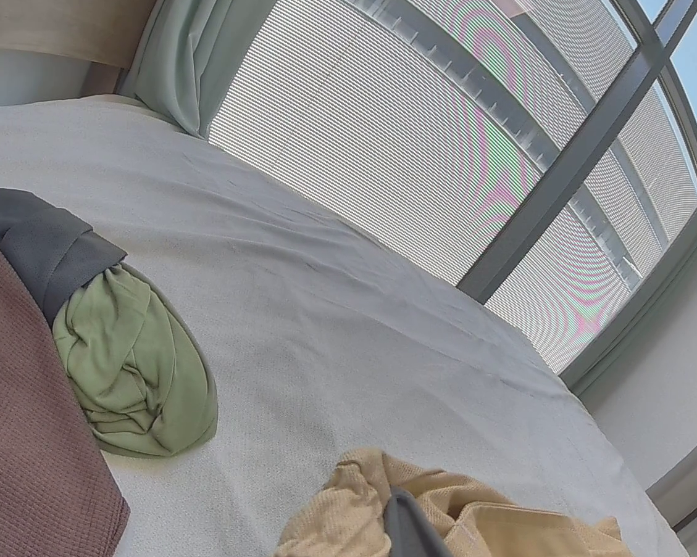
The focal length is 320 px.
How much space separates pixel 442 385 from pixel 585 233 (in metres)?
1.417

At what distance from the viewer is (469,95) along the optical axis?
109.4 cm

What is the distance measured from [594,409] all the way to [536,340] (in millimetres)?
616

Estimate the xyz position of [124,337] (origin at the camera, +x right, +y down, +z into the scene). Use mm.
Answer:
(-141, 33, 176)

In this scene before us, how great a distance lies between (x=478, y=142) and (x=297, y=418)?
1.282 meters

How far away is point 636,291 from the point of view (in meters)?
1.451

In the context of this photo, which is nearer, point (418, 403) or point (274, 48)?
point (418, 403)

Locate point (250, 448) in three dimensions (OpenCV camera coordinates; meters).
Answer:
(-0.072, 0.119, 0.202)

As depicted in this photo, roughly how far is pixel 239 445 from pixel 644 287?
85.59 inches

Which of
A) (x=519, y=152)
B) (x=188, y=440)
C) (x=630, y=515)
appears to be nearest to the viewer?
(x=188, y=440)

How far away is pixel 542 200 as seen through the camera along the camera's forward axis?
1.279m

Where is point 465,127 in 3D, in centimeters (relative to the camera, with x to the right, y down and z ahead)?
(44.1, -59.7, 115.0)

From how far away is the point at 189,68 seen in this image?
2.590 feet

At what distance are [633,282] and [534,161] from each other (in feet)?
3.587

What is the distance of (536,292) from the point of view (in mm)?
1452

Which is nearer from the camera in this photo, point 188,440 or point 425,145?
point 188,440

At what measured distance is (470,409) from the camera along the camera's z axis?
43.4 centimetres

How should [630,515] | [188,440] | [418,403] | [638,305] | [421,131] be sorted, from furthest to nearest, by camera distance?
[638,305] > [421,131] > [630,515] > [418,403] > [188,440]

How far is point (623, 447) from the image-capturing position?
126.1 cm

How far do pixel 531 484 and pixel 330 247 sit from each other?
1.936 feet

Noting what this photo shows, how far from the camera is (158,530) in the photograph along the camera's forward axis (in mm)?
121

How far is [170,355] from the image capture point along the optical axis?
18.8cm

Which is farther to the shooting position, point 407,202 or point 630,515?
point 407,202
